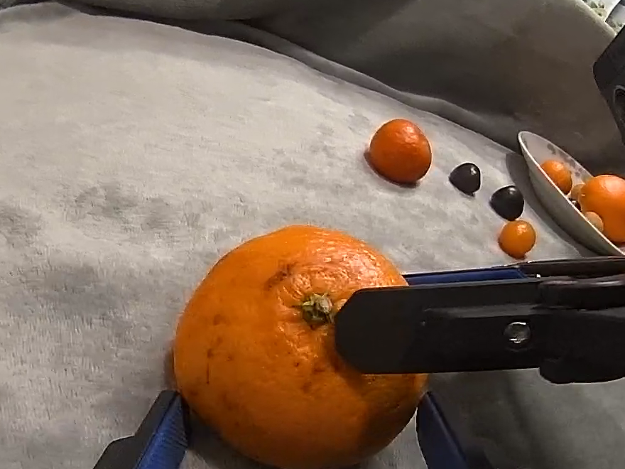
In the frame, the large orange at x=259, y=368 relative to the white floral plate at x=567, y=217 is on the left.
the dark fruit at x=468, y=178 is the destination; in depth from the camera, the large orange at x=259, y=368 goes farther
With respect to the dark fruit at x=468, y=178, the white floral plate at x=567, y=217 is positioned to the right in the frame.
